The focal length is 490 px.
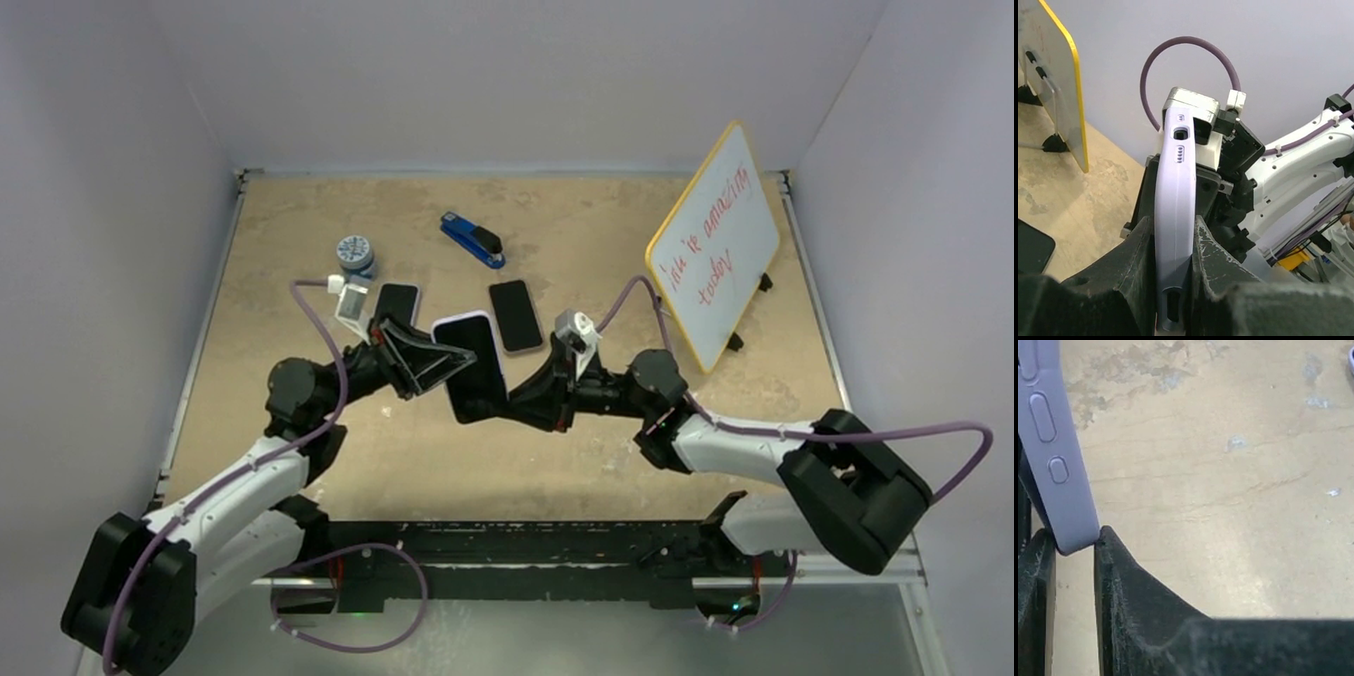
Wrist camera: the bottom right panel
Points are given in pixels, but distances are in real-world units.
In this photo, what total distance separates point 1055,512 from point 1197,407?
32.8cm

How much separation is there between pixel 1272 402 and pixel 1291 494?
0.308 ft

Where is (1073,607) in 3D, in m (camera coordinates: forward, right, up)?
(0.341, -0.080, -0.071)

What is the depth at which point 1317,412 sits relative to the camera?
1.283 feet

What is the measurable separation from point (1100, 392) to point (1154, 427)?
0.091 m

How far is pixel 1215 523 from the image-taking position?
354 mm

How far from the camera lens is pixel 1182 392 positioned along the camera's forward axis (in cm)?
44.7

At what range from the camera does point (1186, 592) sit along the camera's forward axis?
327mm

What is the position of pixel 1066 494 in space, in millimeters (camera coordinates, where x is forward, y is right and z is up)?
(115, -29, 3)

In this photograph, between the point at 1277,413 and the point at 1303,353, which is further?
the point at 1303,353

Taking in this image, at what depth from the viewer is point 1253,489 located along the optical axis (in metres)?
0.363

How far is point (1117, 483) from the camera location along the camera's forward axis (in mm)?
401

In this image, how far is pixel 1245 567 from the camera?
1.079ft

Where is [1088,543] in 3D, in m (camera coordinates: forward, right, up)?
(0.125, -0.025, -0.009)

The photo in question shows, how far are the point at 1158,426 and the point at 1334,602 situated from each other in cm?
20.7

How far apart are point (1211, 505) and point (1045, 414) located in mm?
265

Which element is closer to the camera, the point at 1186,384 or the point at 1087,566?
the point at 1087,566

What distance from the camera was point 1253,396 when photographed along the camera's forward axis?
1.375 ft

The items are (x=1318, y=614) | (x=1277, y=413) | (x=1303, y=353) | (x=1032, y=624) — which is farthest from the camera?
(x=1303, y=353)

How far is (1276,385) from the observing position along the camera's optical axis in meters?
0.420

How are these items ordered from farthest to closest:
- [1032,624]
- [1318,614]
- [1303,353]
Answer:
1. [1303,353]
2. [1318,614]
3. [1032,624]

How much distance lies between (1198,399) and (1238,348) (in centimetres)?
7.0

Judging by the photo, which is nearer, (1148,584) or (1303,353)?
(1148,584)
